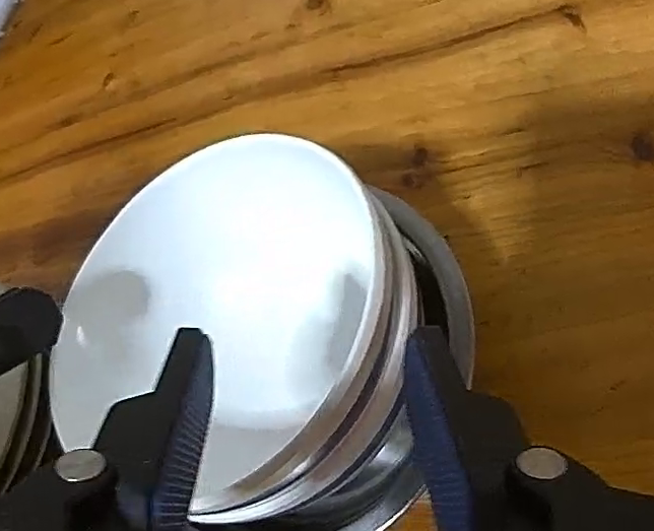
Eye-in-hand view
| farther from lens, the surface at (95, 205) or the surface at (637, 350) | The surface at (95, 205) |
| nearer to lens (the surface at (643, 479) / the surface at (64, 96)) | The surface at (643, 479) |
| range the surface at (637, 350) to the surface at (95, 205) | 29.7 cm |
| d(the surface at (470, 2), the surface at (275, 341)) | 19.9 cm |
| estimated depth of the surface at (255, 166) | 17.9 cm |
